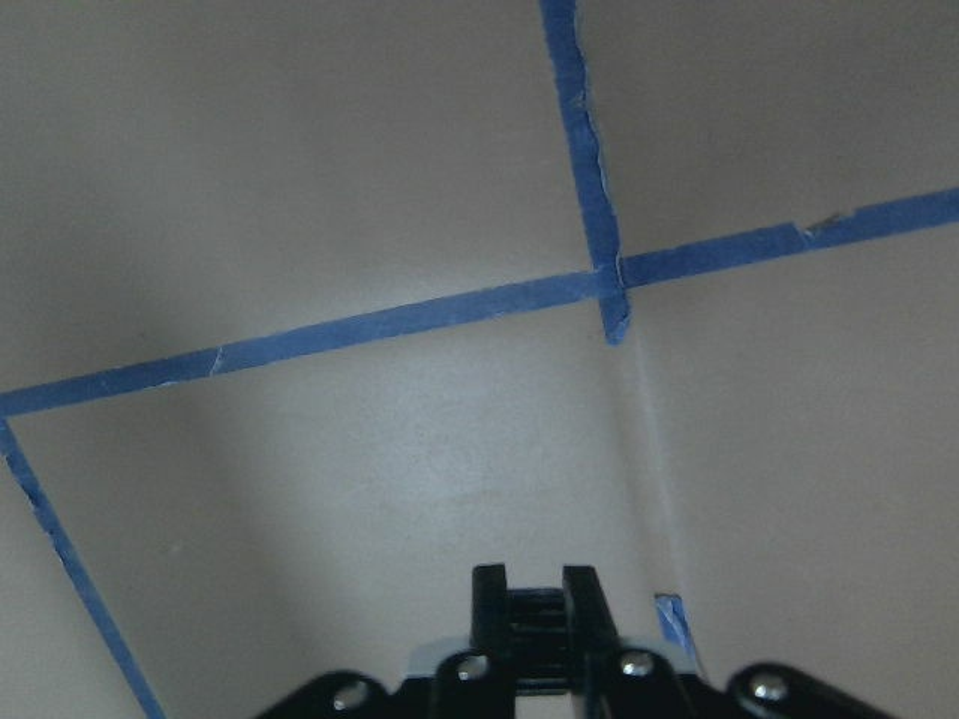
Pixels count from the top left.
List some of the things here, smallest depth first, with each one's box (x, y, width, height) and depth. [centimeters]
1. blue tape: [541, 0, 88, 345]; 19.7 cm
2. blue tape: [622, 189, 337, 99]; 19.8 cm
3. blue tape: [0, 273, 604, 143]; 22.5 cm
4. blue tape: [655, 595, 43, 72]; 26.0 cm

